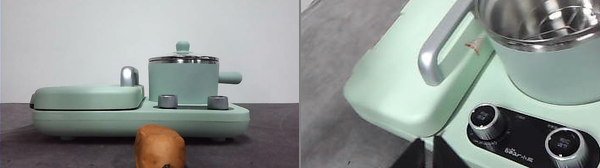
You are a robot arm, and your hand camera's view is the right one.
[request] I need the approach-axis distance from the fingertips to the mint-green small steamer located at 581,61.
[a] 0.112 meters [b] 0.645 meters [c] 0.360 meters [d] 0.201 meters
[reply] [d] 0.201 meters
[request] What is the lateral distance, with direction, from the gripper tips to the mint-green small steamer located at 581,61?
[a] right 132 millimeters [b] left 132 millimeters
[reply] [a] right 132 millimeters
